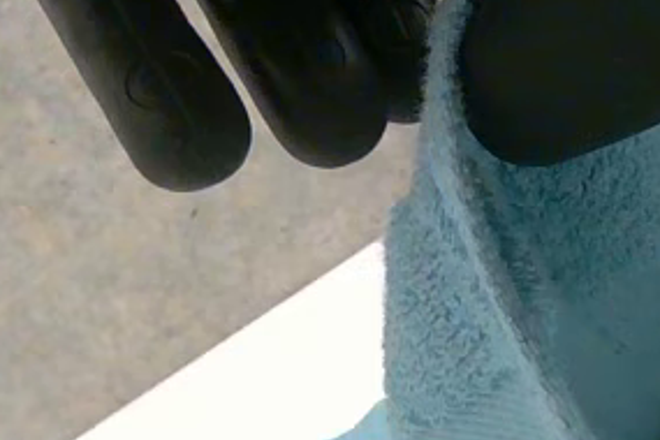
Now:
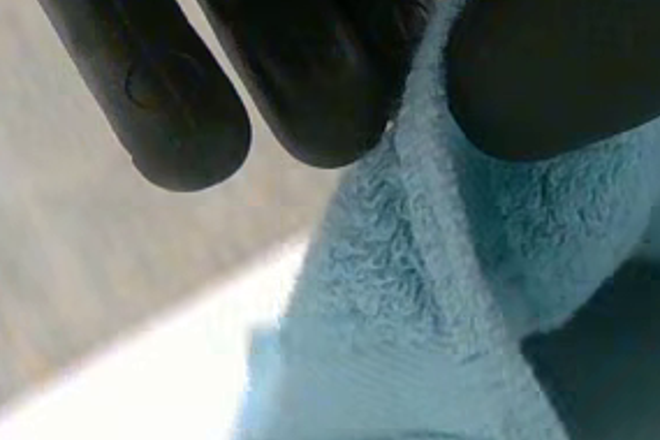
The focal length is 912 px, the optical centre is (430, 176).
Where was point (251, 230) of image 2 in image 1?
[142, 364]
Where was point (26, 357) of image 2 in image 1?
out of view
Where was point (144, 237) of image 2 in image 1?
[44, 378]
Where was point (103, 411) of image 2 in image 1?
out of view
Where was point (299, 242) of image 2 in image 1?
[187, 372]
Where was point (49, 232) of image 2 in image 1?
out of view
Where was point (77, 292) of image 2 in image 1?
out of view
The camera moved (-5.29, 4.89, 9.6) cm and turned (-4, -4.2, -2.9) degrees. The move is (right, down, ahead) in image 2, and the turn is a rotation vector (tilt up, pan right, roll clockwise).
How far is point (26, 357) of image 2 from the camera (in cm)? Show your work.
Same point in image 1: out of view, so can't triangulate
Depth by eye ≈ 60.9 cm
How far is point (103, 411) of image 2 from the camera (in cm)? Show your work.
Same point in image 1: out of view, so can't triangulate
Depth by eye ≈ 52.0 cm
